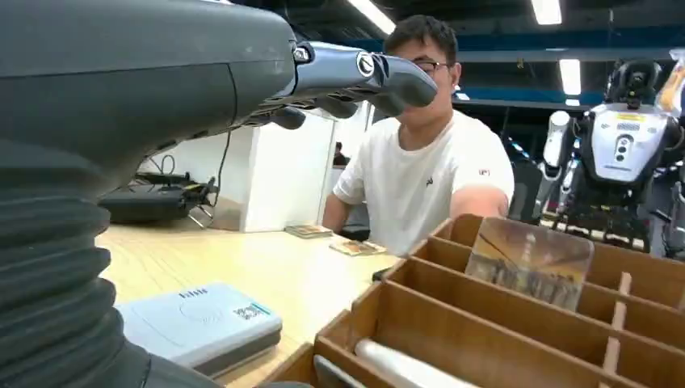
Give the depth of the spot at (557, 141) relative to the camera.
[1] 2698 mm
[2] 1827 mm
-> [2] 1827 mm
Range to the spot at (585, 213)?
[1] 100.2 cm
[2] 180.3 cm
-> [2] 180.3 cm
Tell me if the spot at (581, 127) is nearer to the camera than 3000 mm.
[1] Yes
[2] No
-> [1] Yes
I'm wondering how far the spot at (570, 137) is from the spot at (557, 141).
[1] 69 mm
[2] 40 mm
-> [1] 69 mm
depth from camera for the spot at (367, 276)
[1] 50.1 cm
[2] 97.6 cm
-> [1] 50.1 cm
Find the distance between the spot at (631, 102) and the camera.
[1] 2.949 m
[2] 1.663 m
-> [2] 1.663 m
